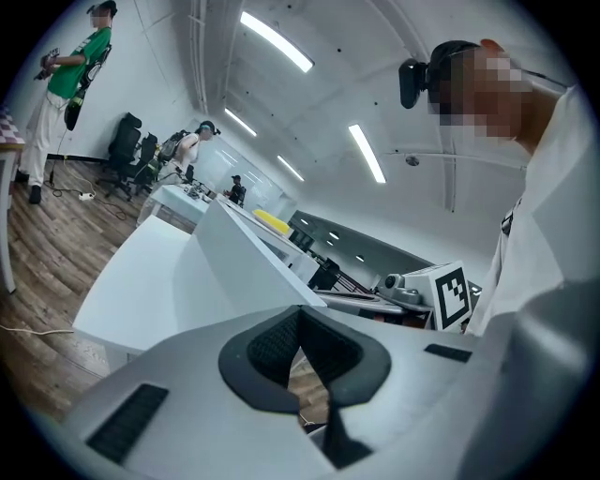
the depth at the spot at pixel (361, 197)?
approx. 156.8 in
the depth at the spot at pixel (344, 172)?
approx. 164.8 in
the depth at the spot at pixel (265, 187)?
approx. 208.6 in
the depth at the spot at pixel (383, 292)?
approx. 6.7 in
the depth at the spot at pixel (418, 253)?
approx. 100.2 in
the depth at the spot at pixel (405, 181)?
approx. 108.2 in
